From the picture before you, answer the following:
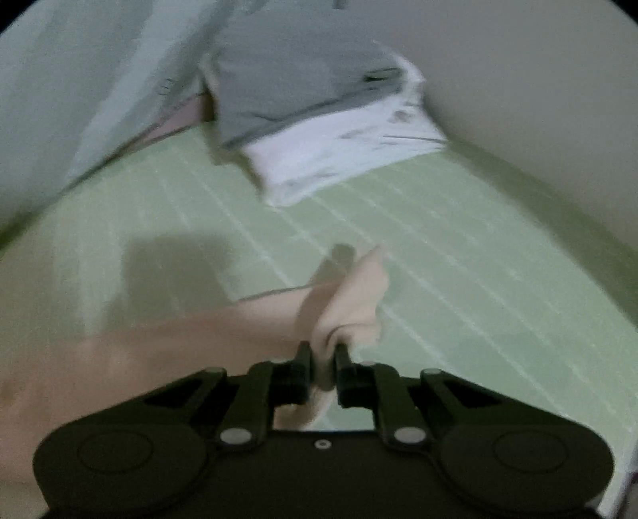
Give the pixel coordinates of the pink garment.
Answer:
(346,304)

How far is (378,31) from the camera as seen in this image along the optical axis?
0.380 metres

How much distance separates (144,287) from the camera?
7.84 inches

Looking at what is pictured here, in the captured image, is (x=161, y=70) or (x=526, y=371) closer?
(x=526, y=371)

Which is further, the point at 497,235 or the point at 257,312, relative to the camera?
the point at 497,235

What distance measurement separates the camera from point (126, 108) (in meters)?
0.307

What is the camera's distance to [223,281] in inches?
8.08

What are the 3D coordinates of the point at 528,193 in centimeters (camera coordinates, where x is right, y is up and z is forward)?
(26.2, 10.8, 30.8)

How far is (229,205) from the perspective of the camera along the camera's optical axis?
0.267 metres

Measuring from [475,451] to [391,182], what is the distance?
28.7cm

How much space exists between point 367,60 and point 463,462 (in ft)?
1.116

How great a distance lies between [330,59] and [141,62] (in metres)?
0.269

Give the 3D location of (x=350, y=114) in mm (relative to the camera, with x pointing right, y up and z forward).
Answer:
(24, 162, 265)

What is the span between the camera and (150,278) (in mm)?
205

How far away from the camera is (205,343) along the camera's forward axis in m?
0.165

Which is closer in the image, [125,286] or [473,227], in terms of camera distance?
[125,286]

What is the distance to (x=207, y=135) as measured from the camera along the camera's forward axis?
39.2 cm

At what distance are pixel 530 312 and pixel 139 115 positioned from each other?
1.769 ft
